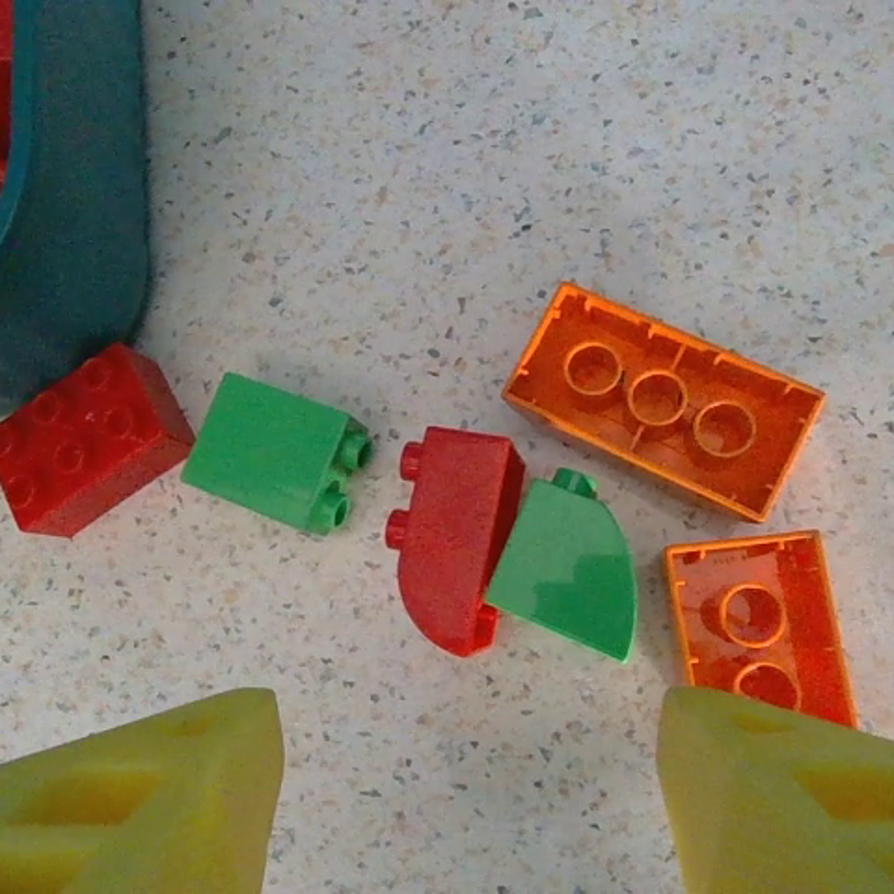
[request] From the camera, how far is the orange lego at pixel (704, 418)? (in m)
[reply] 0.165 metres
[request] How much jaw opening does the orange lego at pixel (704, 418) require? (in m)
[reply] 0.031 metres
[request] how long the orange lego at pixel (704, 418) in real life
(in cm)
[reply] 6.3 centimetres
